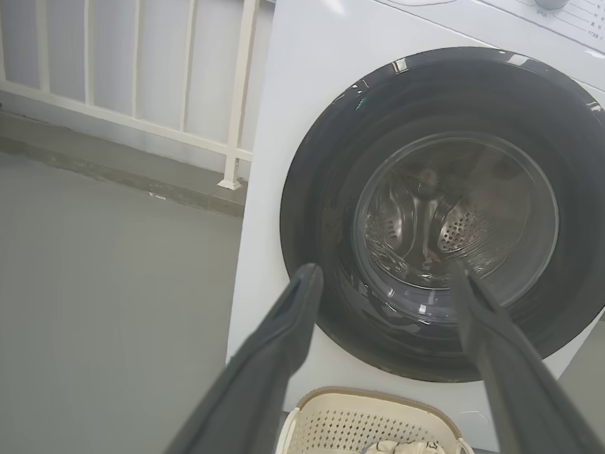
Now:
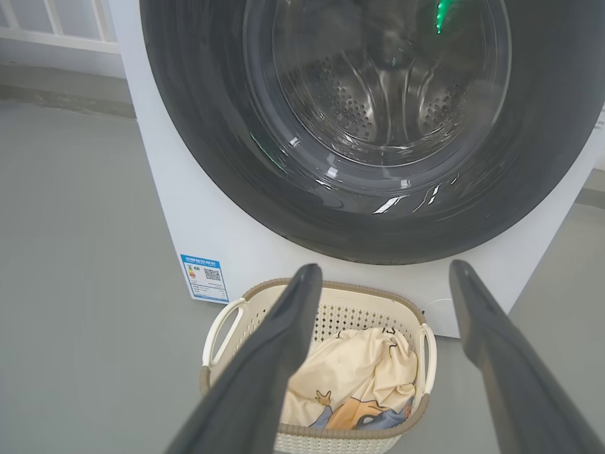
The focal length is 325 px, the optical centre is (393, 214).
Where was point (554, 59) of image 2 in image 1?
[590, 238]
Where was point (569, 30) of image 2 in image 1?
[604, 222]
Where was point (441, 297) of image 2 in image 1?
[468, 408]
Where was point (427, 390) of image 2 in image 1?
out of view
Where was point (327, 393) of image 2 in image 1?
out of view
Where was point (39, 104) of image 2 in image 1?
[45, 163]
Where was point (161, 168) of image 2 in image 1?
[245, 279]
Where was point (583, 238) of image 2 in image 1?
hidden
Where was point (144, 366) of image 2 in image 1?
out of view
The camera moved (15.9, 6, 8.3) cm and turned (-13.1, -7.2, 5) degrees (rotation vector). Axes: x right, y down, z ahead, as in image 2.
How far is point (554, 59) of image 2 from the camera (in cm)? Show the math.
Same point in image 1: (590, 238)
Lens distortion: small
Without the rotation = (590, 238) rotated by (13.1, 7.2, -5) degrees = (653, 141)
Shift in x = 653 - 554 = 99 px
Pixels from centre = 653 - 393 = 260 px
Depth = (focal length * move right - pixels from centre * move ahead) / shift = (325 * 15.9 - 260 * 8.3) / 99 = (5167.5 - 2158) / 99 = 3009.5 / 99 = 30.4 cm
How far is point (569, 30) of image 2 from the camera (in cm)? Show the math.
Same point in image 1: (604, 222)
Lens distortion: small
Without the rotation = (604, 222) rotated by (13.1, 7.2, -5) degrees = (672, 121)
Shift in x = 672 - 569 = 103 px
Pixels from centre = 672 - 393 = 279 px
Depth = (focal length * move right - pixels from centre * move ahead) / shift = (325 * 15.9 - 279 * 8.3) / 103 = (5167.5 - 2315.7) / 103 = 2851.8 / 103 = 27.7 cm
